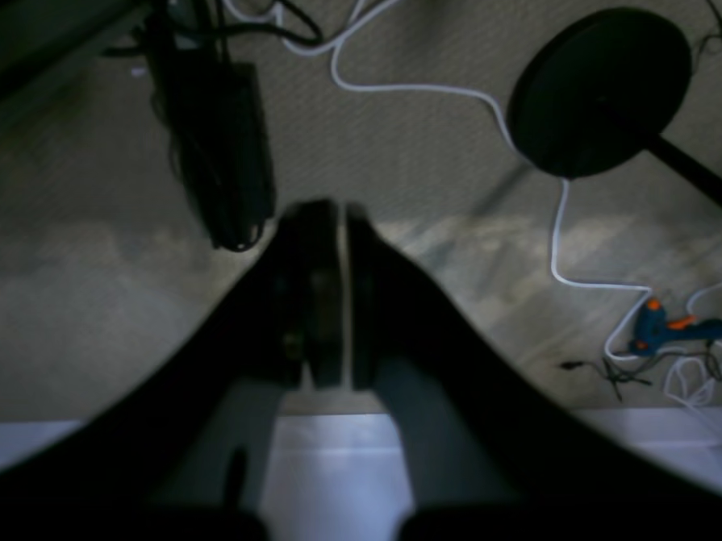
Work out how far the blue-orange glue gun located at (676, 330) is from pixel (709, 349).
It comes to 14.6cm.

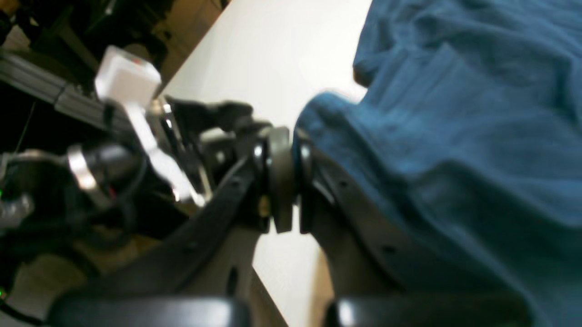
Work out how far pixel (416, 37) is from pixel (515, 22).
It comes to 7.6cm.

